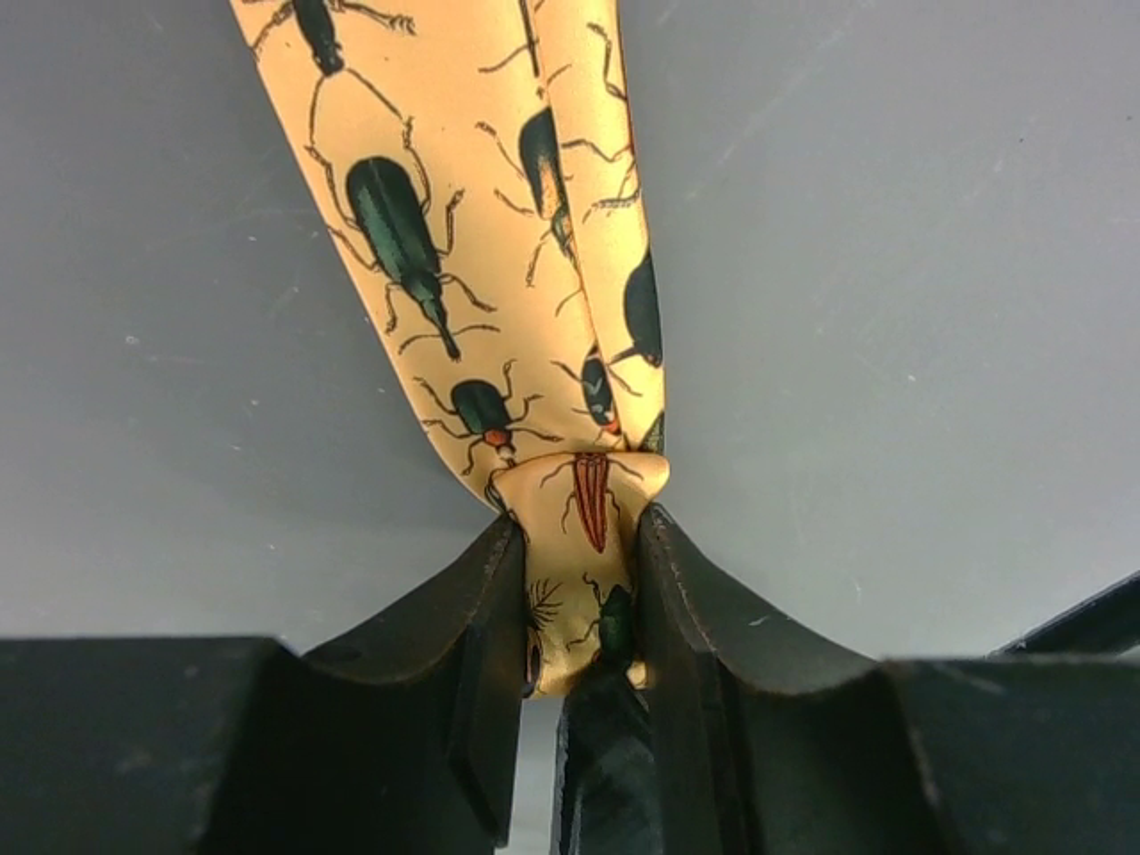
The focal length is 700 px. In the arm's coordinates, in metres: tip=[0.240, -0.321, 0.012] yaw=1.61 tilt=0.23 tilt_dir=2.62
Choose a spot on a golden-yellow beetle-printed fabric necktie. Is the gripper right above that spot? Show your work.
Golden-yellow beetle-printed fabric necktie: pixel (460, 138)
Where the gripper would land: (583, 518)
Error right in the image ≈ -0.017 m
Error up in the image ≈ 0.082 m
Image right, in the arm's axes = (cos(yaw), sin(yaw)) = (cos(1.61), sin(1.61)) = (-0.039, 0.999)
Image up, in the arm's axes = (-sin(yaw), cos(yaw)) = (-0.999, -0.039)
Move = error right * image right + error up * image up = -0.017 * (-0.039, 0.999) + 0.082 * (-0.999, -0.039) = (-0.081, -0.020) m
Target = tip + move = (0.240, -0.321) + (-0.081, -0.020) = (0.159, -0.341) m
Length of the move = sqrt((-0.081)^2 + (-0.020)^2) = 0.083 m
Lined up (within 0.02 m)? 0.083 >= 0.02, so no
